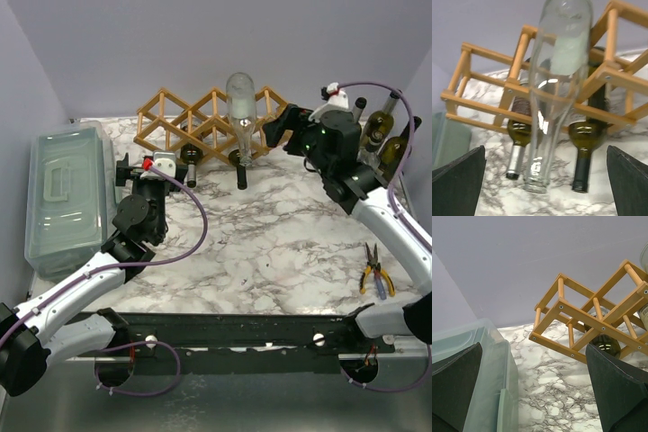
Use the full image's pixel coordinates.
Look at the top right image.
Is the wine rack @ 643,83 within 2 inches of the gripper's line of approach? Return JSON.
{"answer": false}
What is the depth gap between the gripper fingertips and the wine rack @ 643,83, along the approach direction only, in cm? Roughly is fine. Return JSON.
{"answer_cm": 13}
